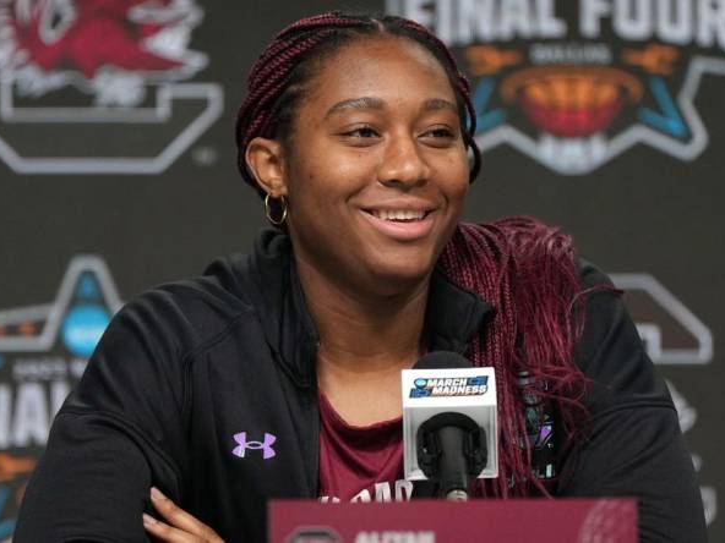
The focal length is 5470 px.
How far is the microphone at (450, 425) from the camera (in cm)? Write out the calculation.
Edge pixels: (449, 351), (451, 499)
Real size across the line of sight ≈ 11.7 cm
Size in the image = √((451 - 449)² + (499 - 351)²) = 148 px
Depth = focal length · real size / size in the image = 5470 · 11.7 / 148 = 432.4 cm
